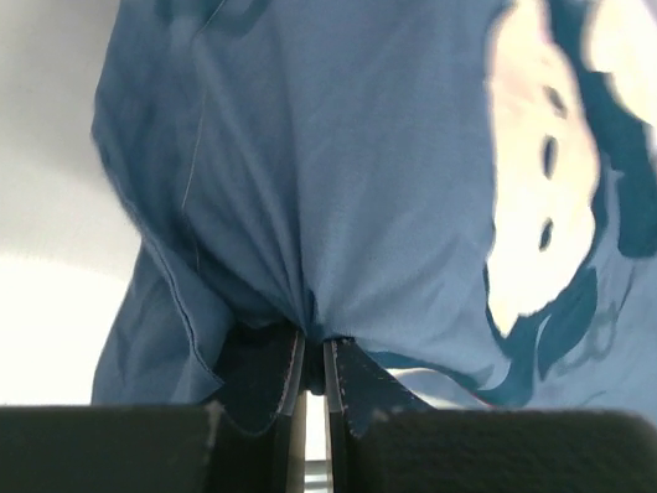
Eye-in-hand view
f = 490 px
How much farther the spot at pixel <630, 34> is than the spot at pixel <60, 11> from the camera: 43.6 centimetres.
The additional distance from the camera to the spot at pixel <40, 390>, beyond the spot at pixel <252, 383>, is 25.2 centimetres.
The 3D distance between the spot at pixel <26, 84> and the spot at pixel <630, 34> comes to 79.7 centimetres.
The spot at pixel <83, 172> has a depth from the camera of 32.1 centimetres.
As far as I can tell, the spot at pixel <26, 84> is 29.2 centimetres from the camera.
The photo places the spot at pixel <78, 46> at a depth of 30.3 centimetres.
